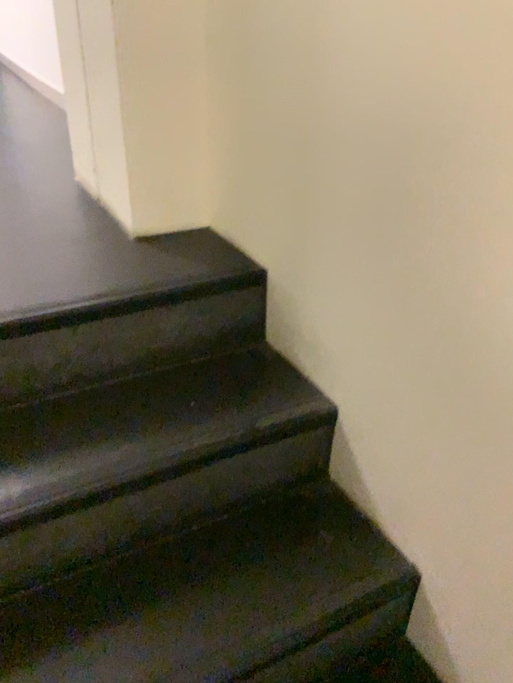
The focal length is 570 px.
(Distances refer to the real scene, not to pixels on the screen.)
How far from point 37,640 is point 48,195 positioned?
3.95ft

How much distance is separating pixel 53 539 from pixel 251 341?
0.55m

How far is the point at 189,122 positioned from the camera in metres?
1.24

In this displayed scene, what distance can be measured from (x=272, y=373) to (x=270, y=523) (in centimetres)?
28

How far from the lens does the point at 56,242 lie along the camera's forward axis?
1.33 meters

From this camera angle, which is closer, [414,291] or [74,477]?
[414,291]

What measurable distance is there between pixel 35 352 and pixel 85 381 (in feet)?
0.37

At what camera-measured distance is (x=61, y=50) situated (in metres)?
1.39

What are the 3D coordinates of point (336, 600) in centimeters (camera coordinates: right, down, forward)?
(13, 42, 90)

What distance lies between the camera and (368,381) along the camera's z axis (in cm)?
93

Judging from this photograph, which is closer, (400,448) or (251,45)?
(400,448)

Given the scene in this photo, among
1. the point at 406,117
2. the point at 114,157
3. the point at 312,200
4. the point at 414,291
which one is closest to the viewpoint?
the point at 406,117

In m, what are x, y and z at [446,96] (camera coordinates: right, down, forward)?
(0.22, -0.28, 0.67)

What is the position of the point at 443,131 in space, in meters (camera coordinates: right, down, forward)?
(0.22, -0.24, 0.68)

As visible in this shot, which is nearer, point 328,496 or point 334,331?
point 334,331

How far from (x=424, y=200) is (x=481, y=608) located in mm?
575

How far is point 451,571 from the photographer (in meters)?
0.86

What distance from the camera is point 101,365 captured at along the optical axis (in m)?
1.10

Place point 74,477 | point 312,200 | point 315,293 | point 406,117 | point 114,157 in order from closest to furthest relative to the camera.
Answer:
1. point 406,117
2. point 74,477
3. point 312,200
4. point 315,293
5. point 114,157

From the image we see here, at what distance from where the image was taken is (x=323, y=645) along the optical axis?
0.90 m

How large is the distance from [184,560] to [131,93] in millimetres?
898

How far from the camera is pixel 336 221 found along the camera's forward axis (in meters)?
0.92

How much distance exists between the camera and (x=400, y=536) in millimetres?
957
